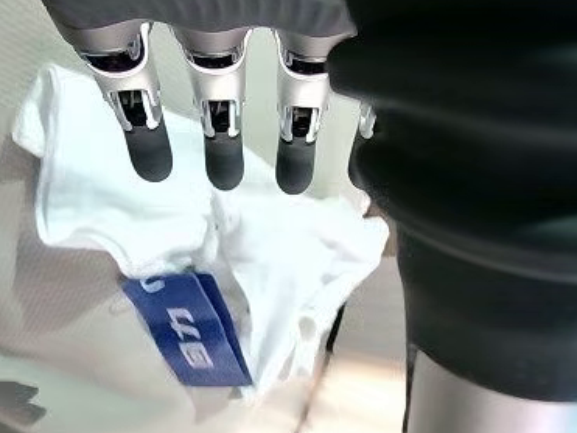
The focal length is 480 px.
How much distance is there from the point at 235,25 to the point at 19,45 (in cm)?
15.6

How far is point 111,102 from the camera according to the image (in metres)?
0.138

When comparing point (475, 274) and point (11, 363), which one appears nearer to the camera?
point (475, 274)

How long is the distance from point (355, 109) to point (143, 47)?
254 mm

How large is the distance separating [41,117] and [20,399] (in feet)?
0.566

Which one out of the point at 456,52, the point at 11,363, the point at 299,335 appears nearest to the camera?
the point at 456,52

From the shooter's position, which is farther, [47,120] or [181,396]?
[181,396]

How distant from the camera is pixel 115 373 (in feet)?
0.922

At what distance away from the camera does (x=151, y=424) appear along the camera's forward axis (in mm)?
312

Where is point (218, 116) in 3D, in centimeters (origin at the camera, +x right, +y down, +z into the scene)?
(-2.1, -3.0, 15.4)

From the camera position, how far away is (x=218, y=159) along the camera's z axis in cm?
17.0

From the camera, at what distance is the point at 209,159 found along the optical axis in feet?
0.561

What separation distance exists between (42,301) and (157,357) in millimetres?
78

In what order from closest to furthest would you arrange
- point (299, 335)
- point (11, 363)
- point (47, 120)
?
point (47, 120) < point (11, 363) < point (299, 335)

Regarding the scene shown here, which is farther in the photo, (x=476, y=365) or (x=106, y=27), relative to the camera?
(x=106, y=27)

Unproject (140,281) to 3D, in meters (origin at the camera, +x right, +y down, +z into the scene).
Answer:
(-0.078, 0.035, 0.251)

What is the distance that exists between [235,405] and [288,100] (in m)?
0.288

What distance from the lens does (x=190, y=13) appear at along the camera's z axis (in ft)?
0.300

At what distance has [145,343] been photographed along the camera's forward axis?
279 millimetres

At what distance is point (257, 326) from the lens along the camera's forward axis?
28.1 cm

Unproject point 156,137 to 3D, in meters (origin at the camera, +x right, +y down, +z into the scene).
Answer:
(-0.041, -0.024, 0.154)

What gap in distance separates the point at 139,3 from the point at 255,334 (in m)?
0.221

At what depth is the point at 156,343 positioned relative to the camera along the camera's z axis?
11.08 inches
